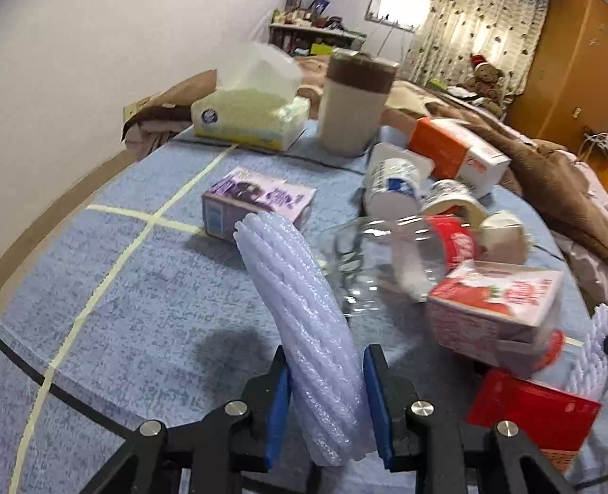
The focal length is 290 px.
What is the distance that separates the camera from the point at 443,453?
1.95 inches

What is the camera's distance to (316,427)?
0.301 feet

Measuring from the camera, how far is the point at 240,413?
0.070 metres

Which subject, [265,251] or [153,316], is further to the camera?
[153,316]

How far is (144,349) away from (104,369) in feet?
0.095

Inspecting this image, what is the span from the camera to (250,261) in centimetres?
12.0

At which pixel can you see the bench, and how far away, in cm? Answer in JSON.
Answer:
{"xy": [111, 308], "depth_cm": 15.5}

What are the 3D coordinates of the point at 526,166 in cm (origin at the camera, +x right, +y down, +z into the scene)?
(55.4, -22.5, 55.7)

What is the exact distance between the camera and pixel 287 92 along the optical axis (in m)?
0.323

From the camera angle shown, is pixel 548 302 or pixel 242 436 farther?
pixel 548 302

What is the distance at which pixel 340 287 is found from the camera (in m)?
0.178

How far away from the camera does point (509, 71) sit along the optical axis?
167.1 centimetres

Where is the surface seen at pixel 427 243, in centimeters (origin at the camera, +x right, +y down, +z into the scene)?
(7.6, -0.4, 16.9)

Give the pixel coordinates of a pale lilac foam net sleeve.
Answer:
(306, 327)

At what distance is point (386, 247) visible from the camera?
17.7 cm

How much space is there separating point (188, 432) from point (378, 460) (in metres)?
0.105

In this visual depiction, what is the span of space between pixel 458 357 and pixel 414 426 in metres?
0.130

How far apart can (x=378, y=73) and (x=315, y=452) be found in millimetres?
348

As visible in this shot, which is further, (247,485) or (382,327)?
(382,327)
